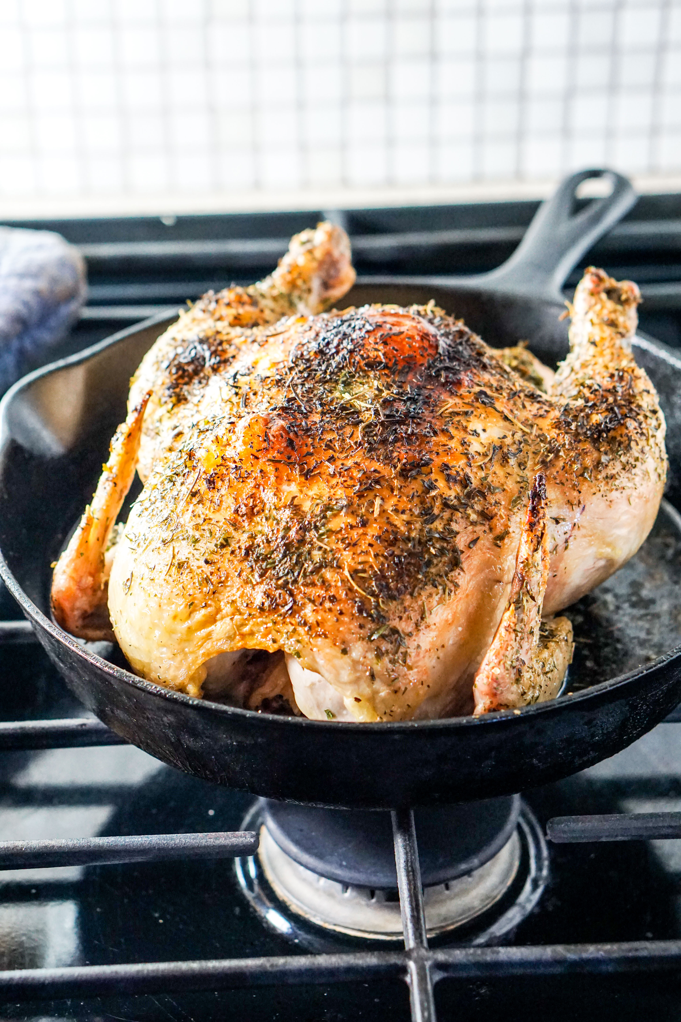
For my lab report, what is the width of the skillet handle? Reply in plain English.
That'd be about 1.3 inches.
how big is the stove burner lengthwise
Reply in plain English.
I'd say 4.6 inches.
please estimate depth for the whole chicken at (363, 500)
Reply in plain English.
The camera is 19.3 inches from the whole chicken at (363, 500).
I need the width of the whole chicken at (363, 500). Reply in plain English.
Something like 8.6 inches.
